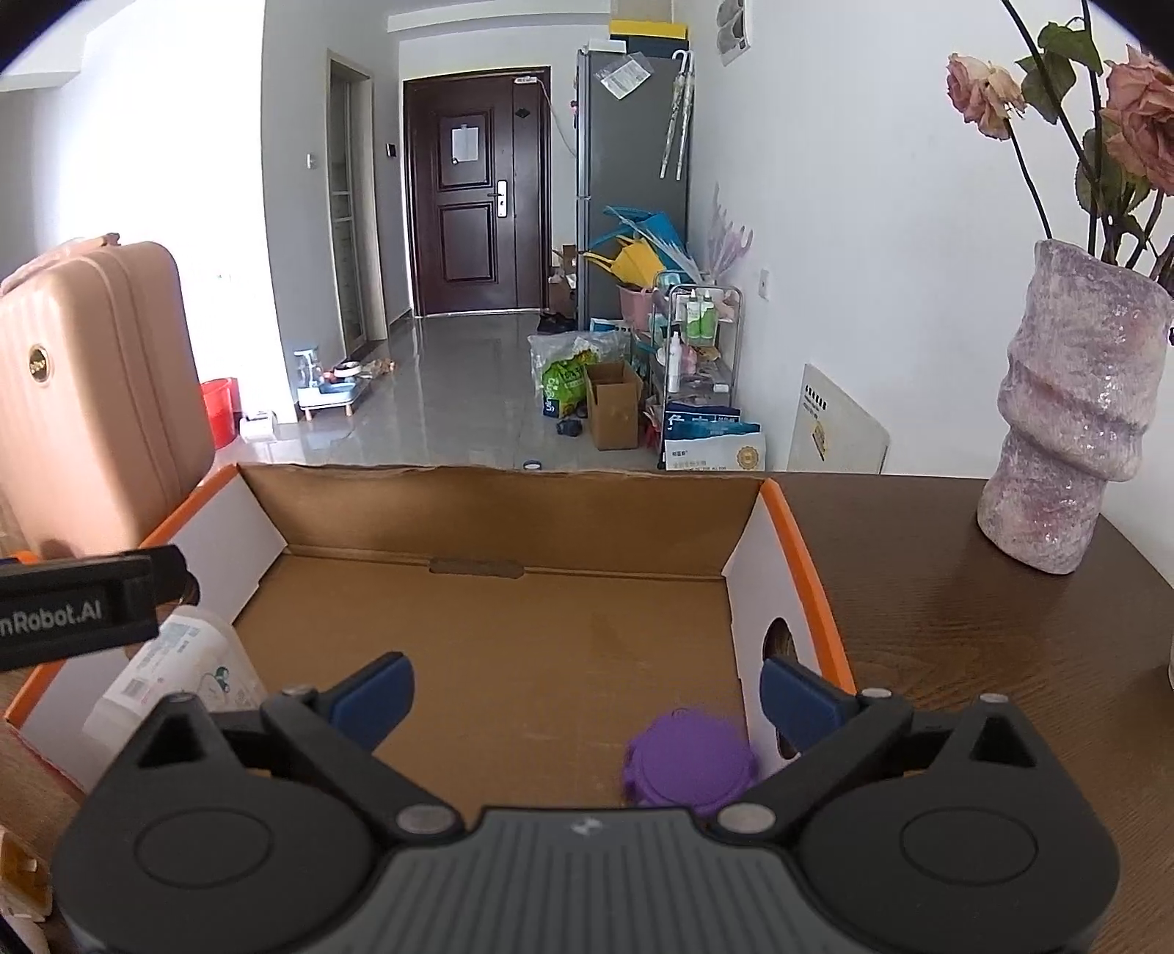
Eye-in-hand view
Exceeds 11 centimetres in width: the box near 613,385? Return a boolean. True
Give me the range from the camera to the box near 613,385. From the lens, the box near 613,385 is about 201.4 centimetres away.
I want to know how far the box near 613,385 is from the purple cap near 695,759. The box near 613,385 and the purple cap near 695,759 are 192.6 centimetres apart.
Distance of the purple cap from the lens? The distance between the lens and the purple cap is 19.6 centimetres.
